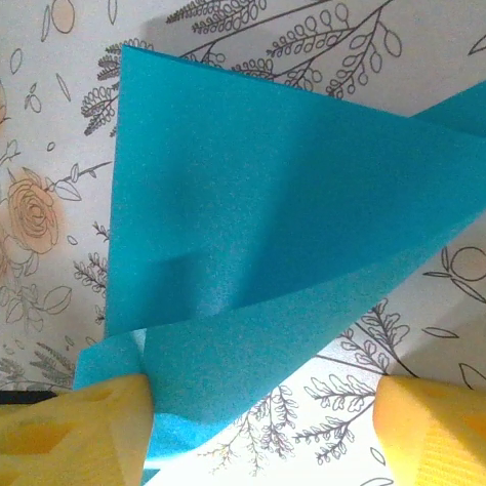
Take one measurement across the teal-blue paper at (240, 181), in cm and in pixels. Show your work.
True size ≈ 8.3 cm
Endpoints: (128, 48), (355, 317)
Apparent size = sqrt((355 - 128)^2 + (317 - 48)^2) = 352 px
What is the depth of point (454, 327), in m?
0.080
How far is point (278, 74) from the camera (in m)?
0.084
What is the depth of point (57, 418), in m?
0.070
